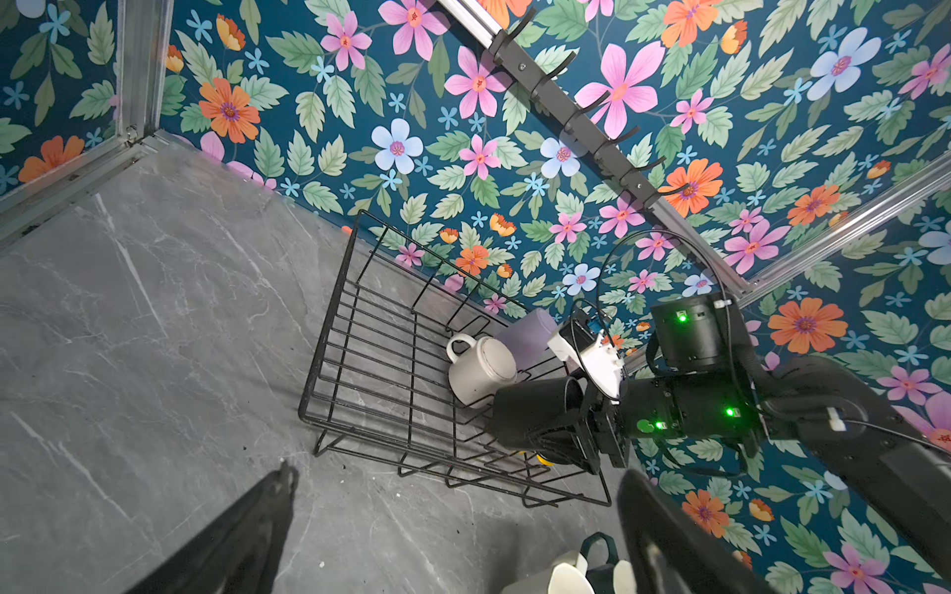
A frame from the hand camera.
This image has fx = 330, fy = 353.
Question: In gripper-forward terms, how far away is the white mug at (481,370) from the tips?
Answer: 33.8cm

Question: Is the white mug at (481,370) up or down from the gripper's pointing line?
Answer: Down

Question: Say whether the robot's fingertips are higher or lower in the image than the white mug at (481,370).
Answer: Lower

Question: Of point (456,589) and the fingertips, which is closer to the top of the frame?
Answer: The fingertips

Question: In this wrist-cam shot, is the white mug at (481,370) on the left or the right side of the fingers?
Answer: Right

